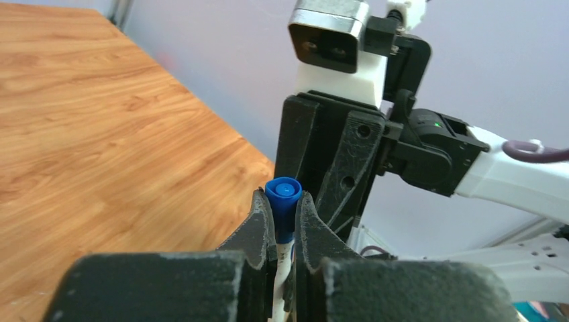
estimated depth of the spot at pixel [44, 288]: 280 mm.
the spot at pixel [547, 29] distance from lens: 470 mm.
Euclidean distance the spot at pixel [142, 58] to the spot at pixel [487, 72]: 700 mm.
point-to-point distance the spot at pixel [119, 84]–the spot at pixel [276, 78]: 313 mm.
Distance (the spot at pixel [44, 288], the spot at pixel [547, 29]): 768 mm.
farther item, the spot at pixel [487, 72] vs the spot at pixel [440, 220]: The spot at pixel [440, 220].
camera-to-spot at pixel [142, 58] distance: 641 mm.
the spot at pixel [276, 78]/the spot at pixel [119, 84] closer to camera: The spot at pixel [119, 84].
